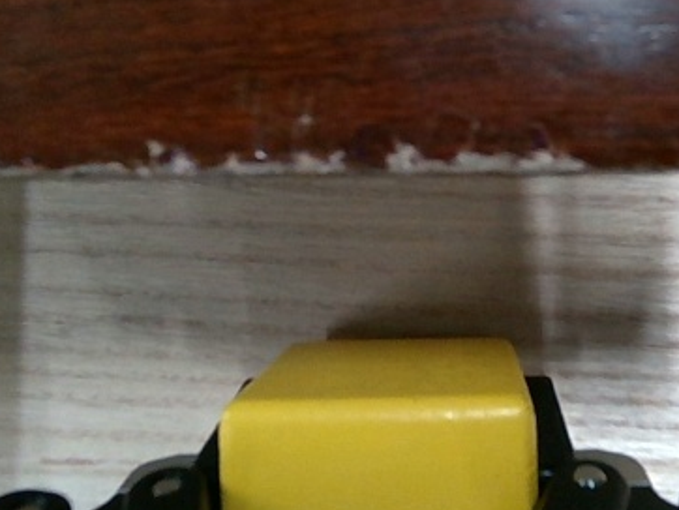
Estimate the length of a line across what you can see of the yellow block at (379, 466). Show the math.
Real size: about 5.0 cm
Edge pixels: (222, 466), (535, 466)
Apparent size = 535 - 222 = 313 px
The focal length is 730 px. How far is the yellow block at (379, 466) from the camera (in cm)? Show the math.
Depth = focal length * real size / apparent size = 730 * 5.0 / 313 = 11.7 cm
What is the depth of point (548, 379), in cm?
15.4
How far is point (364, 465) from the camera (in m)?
0.11
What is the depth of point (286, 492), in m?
0.11
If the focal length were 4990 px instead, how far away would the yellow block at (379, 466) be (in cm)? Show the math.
Depth = focal length * real size / apparent size = 4990 * 5.0 / 313 = 79.7 cm
